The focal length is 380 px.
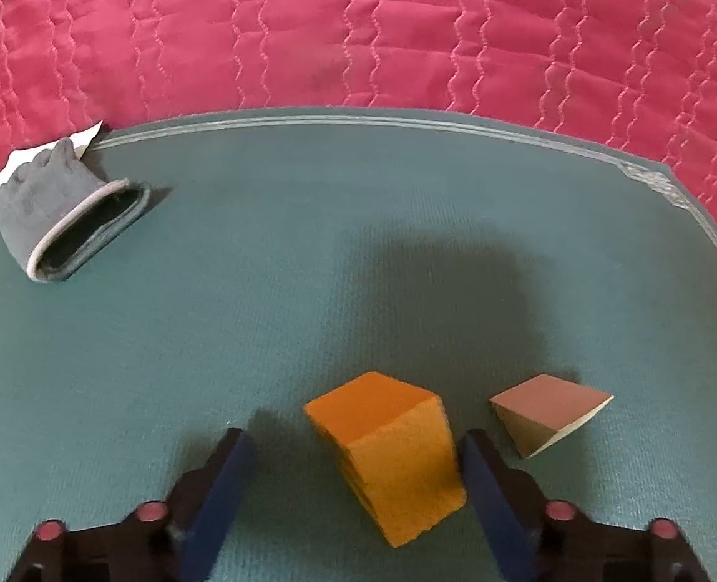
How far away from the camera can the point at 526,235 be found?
0.688 ft

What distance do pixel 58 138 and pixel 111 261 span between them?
283mm

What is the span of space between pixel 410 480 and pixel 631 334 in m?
0.15

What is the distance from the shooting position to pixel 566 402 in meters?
0.11

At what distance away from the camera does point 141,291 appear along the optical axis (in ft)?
0.55

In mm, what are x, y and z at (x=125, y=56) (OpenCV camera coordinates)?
(-221, -234, 270)

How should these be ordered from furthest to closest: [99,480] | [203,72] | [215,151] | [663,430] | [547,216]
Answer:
[203,72]
[215,151]
[547,216]
[663,430]
[99,480]

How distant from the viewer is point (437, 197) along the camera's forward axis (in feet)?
0.75

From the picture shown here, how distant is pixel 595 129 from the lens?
34.3 cm

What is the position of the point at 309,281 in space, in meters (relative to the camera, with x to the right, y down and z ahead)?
(-0.022, -0.005, 0.174)

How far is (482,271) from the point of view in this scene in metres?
0.18

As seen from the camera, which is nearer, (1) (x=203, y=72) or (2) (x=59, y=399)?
(2) (x=59, y=399)

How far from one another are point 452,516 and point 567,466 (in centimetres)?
5.0

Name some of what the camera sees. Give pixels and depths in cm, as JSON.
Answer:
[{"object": "orange block", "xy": [388, 456], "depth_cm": 9.6}, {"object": "green mat", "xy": [244, 294], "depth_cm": 16.8}, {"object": "pale wedge block", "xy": [547, 413], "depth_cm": 11.0}, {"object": "grey glove", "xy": [63, 219], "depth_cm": 15.9}]

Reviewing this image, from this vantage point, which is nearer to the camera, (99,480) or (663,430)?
(99,480)

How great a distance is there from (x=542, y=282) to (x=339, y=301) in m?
0.10

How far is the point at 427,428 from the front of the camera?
0.10 m

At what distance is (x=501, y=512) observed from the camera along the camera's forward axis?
0.241 ft
